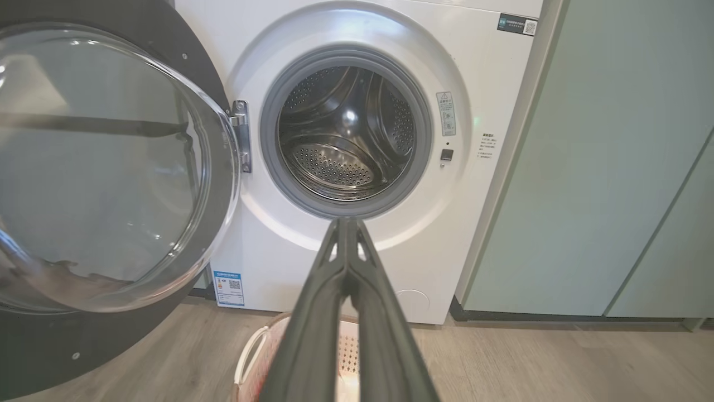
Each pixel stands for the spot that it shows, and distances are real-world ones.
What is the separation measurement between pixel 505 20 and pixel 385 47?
0.196 m

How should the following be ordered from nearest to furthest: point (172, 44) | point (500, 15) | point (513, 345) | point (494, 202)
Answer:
point (172, 44), point (500, 15), point (494, 202), point (513, 345)

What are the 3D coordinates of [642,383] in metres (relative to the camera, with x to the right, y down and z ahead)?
(0.726, 0.486, 0.643)

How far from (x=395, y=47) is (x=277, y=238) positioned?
0.455m

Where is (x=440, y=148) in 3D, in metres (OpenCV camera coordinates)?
(0.167, -0.088, 0.544)

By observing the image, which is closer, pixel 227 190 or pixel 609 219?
pixel 227 190

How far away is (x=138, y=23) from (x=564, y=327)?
117.1 centimetres

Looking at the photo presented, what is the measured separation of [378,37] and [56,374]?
61.3 cm

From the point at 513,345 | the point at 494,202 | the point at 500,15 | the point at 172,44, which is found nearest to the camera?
the point at 172,44

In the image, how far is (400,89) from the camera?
49.7 centimetres

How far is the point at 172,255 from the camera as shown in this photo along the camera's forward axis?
15.39 inches

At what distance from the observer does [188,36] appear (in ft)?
1.194

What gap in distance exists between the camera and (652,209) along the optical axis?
595 mm

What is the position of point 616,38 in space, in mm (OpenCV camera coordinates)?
(449, -266, 449)

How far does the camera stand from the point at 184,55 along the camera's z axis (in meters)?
0.364

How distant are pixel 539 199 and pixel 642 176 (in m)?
0.228

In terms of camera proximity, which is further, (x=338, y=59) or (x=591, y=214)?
(x=591, y=214)

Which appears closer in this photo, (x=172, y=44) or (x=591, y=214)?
(x=172, y=44)

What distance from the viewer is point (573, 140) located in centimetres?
52.3

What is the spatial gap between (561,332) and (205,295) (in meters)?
1.024

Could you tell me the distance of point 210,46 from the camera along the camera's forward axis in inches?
18.18

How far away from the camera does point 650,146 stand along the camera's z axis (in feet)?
1.749

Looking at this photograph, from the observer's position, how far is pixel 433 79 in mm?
490
